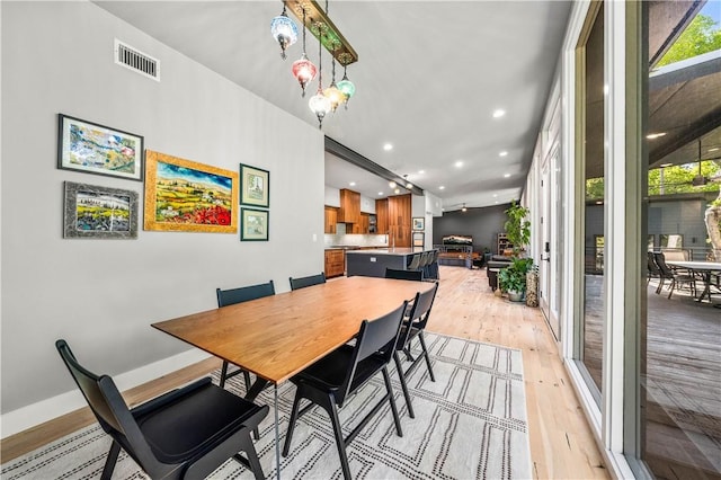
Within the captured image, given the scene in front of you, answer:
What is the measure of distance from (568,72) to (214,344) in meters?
3.08

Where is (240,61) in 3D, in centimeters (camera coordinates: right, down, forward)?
(-110, -163, 238)

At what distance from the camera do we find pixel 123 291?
1965 mm

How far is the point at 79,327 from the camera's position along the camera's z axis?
69.7 inches

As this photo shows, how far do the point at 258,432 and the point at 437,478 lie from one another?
977mm

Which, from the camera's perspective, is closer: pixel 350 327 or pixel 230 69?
pixel 350 327

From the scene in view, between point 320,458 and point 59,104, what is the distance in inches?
105

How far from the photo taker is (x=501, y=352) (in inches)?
99.2

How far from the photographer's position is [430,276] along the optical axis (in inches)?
255

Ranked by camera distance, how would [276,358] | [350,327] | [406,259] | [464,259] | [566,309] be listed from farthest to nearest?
[464,259] > [406,259] > [566,309] > [350,327] > [276,358]

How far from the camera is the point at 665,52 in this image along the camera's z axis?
1.04 m

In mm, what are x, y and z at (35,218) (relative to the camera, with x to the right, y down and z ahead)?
(-2004, -135, 1607)

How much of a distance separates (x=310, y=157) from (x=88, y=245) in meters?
2.55

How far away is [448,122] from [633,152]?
278 centimetres

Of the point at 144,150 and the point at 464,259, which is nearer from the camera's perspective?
the point at 144,150

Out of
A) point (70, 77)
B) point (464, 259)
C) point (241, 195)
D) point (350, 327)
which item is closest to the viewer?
point (350, 327)

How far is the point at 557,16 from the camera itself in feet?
6.22

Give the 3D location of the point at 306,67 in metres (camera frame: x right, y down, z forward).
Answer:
(-0.32, -1.03, 1.56)

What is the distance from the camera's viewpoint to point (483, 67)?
2.47 m

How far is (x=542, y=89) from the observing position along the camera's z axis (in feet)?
9.49

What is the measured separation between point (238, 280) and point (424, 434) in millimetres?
2218

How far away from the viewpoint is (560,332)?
91.9 inches
